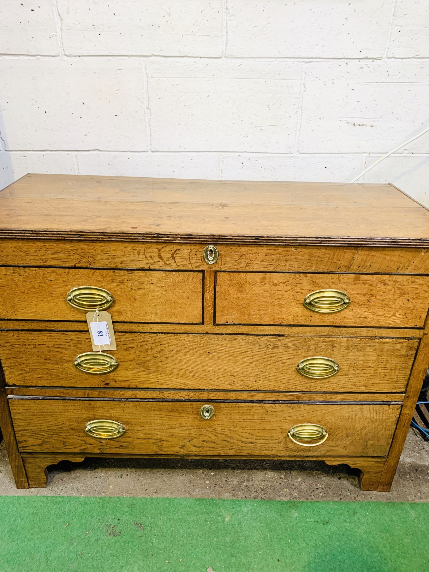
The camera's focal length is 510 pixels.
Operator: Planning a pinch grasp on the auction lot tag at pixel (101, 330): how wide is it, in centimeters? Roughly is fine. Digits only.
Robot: 5
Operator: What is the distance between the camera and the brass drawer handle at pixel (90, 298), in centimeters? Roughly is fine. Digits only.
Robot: 113
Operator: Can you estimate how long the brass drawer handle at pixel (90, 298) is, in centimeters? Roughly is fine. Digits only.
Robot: 11
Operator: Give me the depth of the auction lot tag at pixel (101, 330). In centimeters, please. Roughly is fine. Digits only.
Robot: 116
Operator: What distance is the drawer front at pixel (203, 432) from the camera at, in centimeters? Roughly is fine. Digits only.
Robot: 130
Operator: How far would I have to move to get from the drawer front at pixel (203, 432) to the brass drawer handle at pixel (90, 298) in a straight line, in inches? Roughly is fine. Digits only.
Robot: 18
